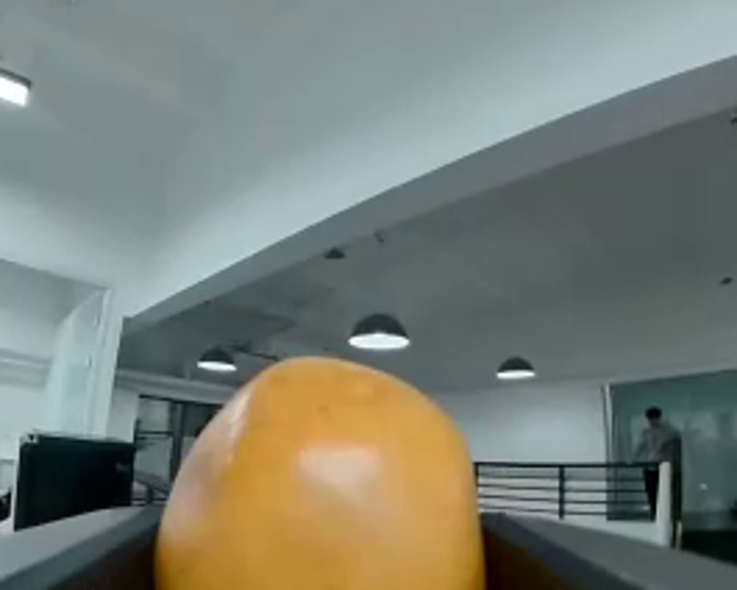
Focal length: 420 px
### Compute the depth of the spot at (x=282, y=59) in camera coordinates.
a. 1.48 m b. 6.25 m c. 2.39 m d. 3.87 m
c

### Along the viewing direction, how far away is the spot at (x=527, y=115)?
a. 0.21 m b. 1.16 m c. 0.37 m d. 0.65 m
b

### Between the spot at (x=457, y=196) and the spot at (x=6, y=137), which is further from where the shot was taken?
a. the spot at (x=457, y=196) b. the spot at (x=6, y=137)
b

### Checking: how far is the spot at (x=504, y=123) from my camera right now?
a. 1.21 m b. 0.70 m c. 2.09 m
a

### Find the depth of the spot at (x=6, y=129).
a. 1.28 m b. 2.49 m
b

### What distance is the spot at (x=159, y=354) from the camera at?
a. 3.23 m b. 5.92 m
b

